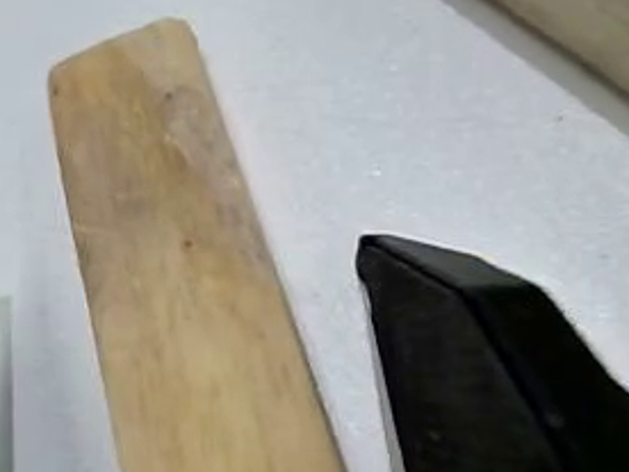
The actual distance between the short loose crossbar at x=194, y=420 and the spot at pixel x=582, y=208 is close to 2.4 inches.
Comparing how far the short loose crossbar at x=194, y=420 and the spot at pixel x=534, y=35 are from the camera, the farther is the spot at pixel x=534, y=35.
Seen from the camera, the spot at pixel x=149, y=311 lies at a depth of 3.6 inches.
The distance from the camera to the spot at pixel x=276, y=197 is 4.1 inches.
